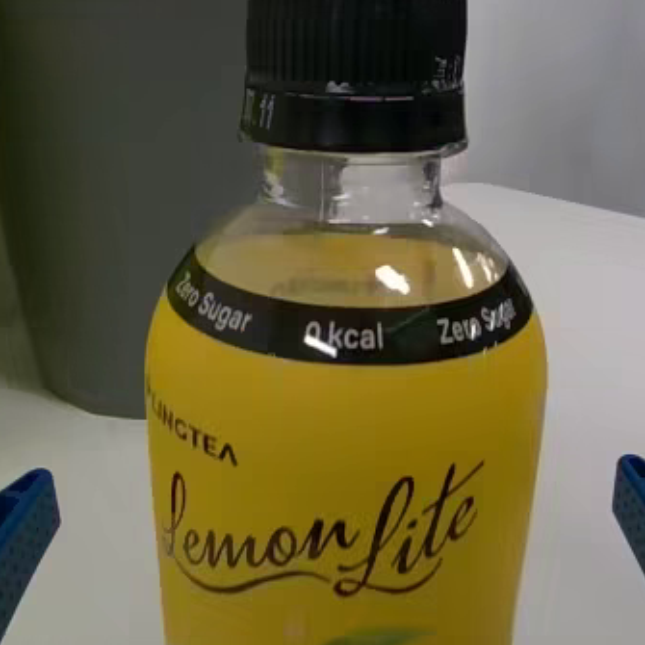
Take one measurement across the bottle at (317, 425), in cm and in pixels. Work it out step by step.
Physical size ≈ 5.6 cm
Opposite edges: (149, 425), (541, 425)
Apparent size = 541 - 149 = 392 px
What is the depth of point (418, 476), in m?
0.094
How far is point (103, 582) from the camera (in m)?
0.275
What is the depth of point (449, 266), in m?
0.098
